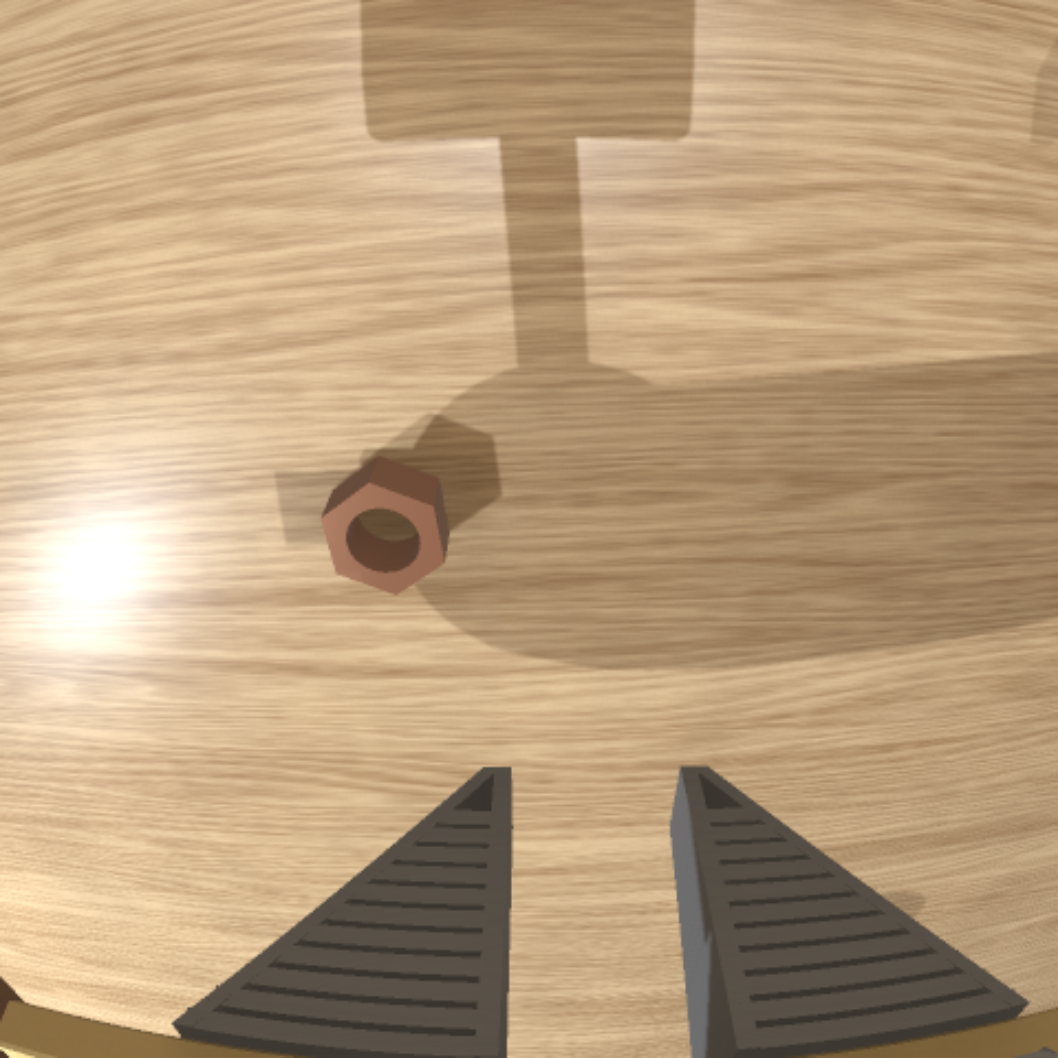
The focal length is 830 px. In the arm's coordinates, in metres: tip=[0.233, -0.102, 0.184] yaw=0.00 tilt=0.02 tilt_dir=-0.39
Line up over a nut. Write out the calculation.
Nut: pixel (386, 554)
Where the gripper would land: (566, 468)
Gap right in the picture: about -0.042 m
Gap up in the picture: about -0.019 m
Picture right, in the arm's axes = (cos(yaw), sin(yaw)) = (cos(0.00), sin(0.00)) = (1.000, 0.000)
Picture up, in the arm's axes = (-sin(yaw), cos(yaw)) = (0.000, 1.000)
Move = gap right * picture right + gap up * picture up = -0.042 * (1.000, 0.000) + (-0.019) * (0.000, 1.000) = (-0.042, -0.019) m
New position = tip + move = (0.233, -0.102) + (-0.042, -0.019) = (0.191, -0.121) m
Distance to move = sqrt((-0.042)^2 + (-0.019)^2) = 0.046 m
Lined up to begin with (within 0.02 m)? 0.046 >= 0.02, so no
